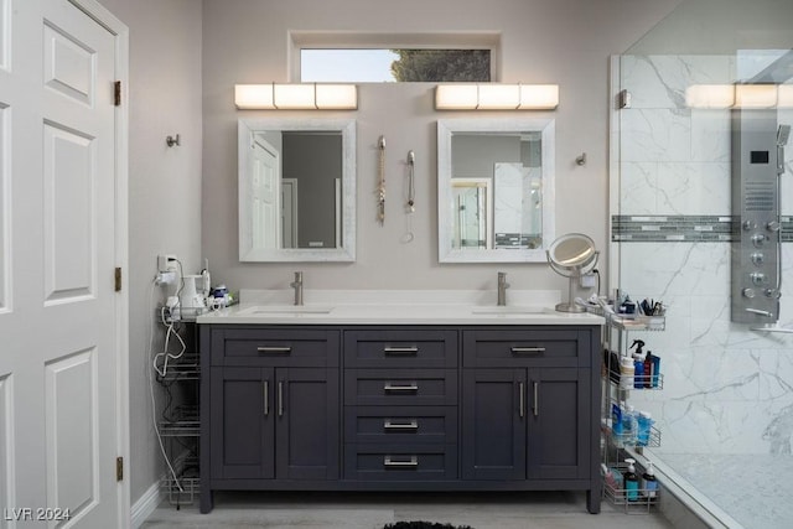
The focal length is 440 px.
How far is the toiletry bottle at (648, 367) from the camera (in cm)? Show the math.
Endpoints: (648, 350), (647, 387)
Real size ≈ 18.5 cm
Apparent size = √((648 - 647)² + (387 - 350)²) = 37 px
Distance = focal length × real size / apparent size = 440 × 18.5 / 37 = 220.0 cm
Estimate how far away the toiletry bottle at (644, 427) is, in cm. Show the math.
Endpoints: (645, 412), (645, 446)
Real size ≈ 16.9 cm
Apparent size = 446 - 412 = 34 px
Distance = focal length × real size / apparent size = 440 × 16.9 / 34 = 218.7 cm
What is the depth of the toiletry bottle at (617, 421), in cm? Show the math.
Endpoints: (617, 404), (617, 436)
Real size ≈ 16.1 cm
Apparent size = 436 - 404 = 32 px
Distance = focal length × real size / apparent size = 440 × 16.1 / 32 = 221.4 cm
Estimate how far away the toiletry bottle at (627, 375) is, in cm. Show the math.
Endpoints: (627, 356), (627, 389)
Real size ≈ 16.2 cm
Apparent size = 389 - 356 = 33 px
Distance = focal length × real size / apparent size = 440 × 16.2 / 33 = 216.0 cm
